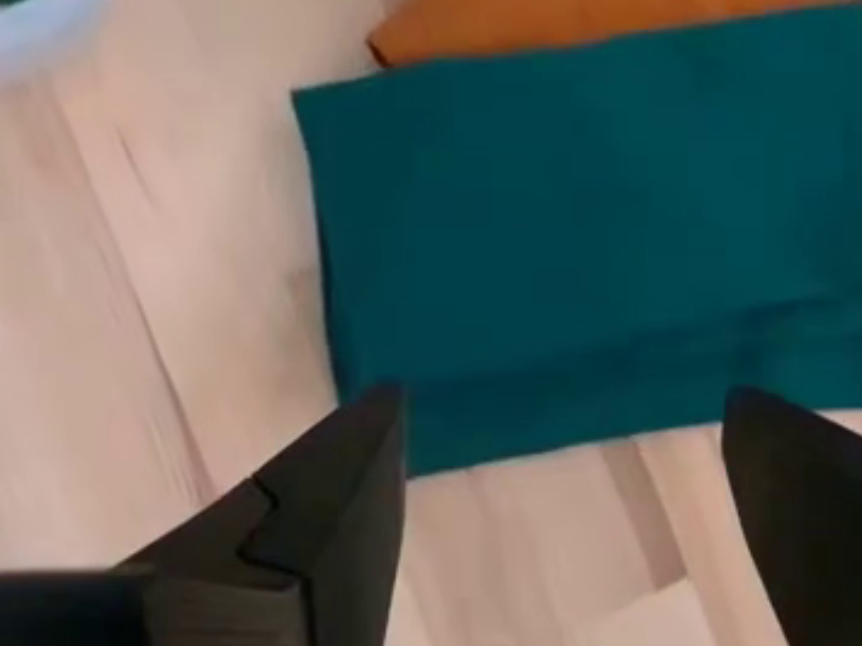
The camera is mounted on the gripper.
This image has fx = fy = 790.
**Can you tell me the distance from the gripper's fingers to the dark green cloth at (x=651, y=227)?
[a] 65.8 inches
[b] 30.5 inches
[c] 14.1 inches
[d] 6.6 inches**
[d] 6.6 inches

